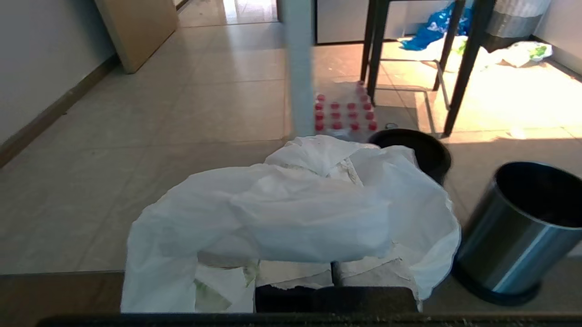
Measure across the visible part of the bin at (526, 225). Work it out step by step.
Actual size: about 36.2 cm
Edges: (485, 299), (558, 169)
Size in the image = sqrt((558 - 485)^2 + (299 - 169)^2) = 149 px
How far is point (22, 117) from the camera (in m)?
1.365
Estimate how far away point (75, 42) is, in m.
1.718
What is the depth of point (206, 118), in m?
1.471
